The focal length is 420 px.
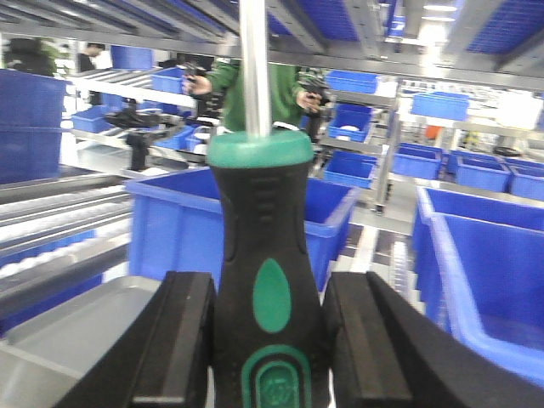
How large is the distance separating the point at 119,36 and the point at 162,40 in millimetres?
161

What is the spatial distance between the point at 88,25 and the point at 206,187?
2.600 feet

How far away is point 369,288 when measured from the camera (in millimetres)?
110

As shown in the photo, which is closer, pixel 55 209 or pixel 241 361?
pixel 241 361

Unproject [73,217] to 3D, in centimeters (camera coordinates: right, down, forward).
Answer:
(-48.2, 6.6, 104.0)

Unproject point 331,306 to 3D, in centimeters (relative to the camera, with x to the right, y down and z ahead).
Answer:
(1.6, 3.0, 10.8)

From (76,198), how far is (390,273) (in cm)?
90.1

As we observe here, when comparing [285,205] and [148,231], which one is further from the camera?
[148,231]

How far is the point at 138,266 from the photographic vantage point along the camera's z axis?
0.708 meters

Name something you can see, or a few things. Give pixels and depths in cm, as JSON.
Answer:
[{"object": "matching screwdriver", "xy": [259, 195], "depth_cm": 10.7}]

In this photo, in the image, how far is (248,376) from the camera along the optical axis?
10.8 cm

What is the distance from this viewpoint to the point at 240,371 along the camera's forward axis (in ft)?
0.354

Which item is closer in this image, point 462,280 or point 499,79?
point 462,280

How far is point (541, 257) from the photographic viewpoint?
711 mm

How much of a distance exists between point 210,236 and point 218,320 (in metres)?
0.556

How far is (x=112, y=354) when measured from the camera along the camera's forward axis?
8.5 centimetres

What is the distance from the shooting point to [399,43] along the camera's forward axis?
1044mm

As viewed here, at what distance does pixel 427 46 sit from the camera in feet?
3.373
